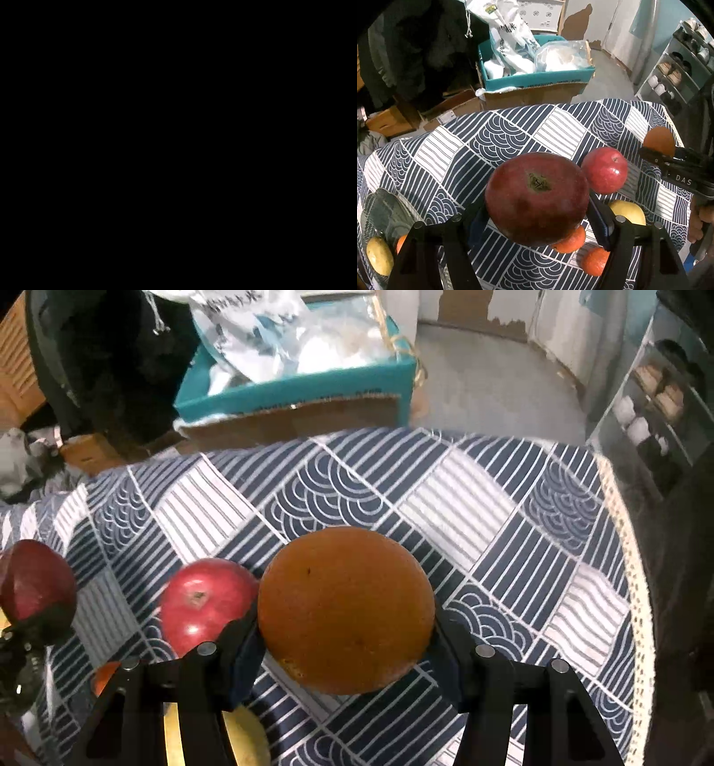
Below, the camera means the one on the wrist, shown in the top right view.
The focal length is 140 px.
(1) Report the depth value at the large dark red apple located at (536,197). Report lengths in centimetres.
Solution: 6.9 cm.
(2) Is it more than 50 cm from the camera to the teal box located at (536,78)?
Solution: No.
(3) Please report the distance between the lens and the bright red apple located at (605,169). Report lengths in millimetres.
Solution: 170 mm.
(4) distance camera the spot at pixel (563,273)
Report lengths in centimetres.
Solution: 13.9 cm.
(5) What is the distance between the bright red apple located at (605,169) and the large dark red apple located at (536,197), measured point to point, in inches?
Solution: 5.4 in.
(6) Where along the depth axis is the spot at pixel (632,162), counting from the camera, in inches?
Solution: 9.7 in.
